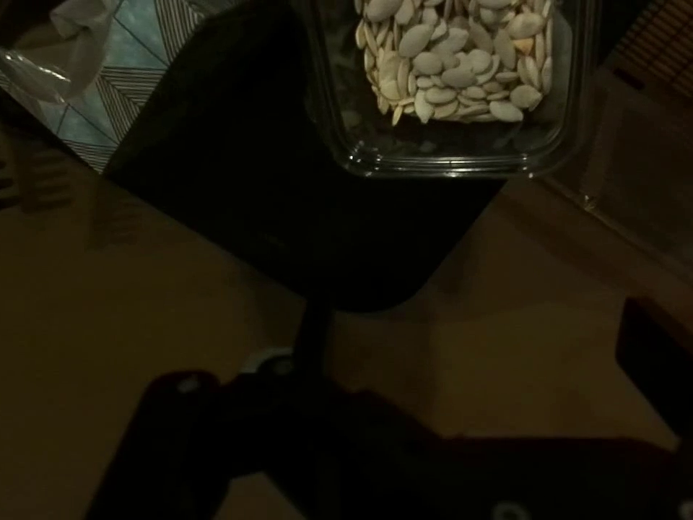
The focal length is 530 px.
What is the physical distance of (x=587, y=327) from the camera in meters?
0.577

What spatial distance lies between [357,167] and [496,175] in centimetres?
8.3

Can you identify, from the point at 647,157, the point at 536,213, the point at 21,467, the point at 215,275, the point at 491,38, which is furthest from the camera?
the point at 647,157

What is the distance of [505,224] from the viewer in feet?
2.096

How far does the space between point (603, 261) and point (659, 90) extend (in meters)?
0.533

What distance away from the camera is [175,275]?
0.442m

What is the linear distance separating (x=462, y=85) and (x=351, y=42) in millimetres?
65

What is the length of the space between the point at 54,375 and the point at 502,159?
32.4cm

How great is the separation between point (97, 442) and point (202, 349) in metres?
0.093

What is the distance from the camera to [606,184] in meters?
0.769

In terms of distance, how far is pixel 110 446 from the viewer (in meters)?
0.354

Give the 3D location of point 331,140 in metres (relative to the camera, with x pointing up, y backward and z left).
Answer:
(0.072, -0.322, 0.009)

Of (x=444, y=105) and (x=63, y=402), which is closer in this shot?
(x=444, y=105)

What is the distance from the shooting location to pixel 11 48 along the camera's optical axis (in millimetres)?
397

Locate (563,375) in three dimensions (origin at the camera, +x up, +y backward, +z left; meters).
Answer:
(-0.116, -0.520, -0.218)

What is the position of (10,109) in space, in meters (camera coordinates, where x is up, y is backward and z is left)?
(0.126, -0.460, 0.281)

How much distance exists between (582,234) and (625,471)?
653mm

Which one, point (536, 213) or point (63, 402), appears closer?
point (63, 402)

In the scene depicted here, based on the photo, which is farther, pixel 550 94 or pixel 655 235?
pixel 655 235

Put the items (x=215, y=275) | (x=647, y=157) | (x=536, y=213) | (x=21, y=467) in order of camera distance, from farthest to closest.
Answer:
(x=647, y=157)
(x=536, y=213)
(x=215, y=275)
(x=21, y=467)

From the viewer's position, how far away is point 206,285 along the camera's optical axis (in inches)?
17.57

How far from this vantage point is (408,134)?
311mm

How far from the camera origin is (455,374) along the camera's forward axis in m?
0.482
